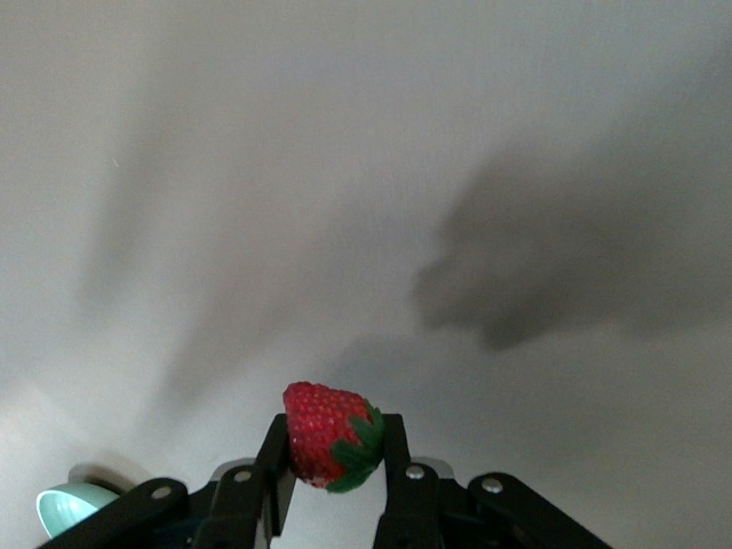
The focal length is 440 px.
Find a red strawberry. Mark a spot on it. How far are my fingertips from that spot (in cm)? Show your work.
Where the fingertips would meet: pixel (339, 437), depth ~ 16.4 cm
Red strawberry: pixel (334, 426), depth ~ 13.8 cm
Forward = object depth - fingertip depth = 13.8 - 16.4 = -2.6 cm
Right of the fingertips ~ 0.0 cm
Down from the fingertips ~ -1.3 cm
Straight-line distance = sqrt(forward**2 + right**2 + down**2) = sqrt((-2.6)**2 + 0.0**2 + (-1.3)**2) = 2.9 cm
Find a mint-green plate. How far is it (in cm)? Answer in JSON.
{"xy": [64, 506], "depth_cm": 42.1}
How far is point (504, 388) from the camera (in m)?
0.194
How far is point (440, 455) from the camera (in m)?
0.225
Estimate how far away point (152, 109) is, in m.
0.205
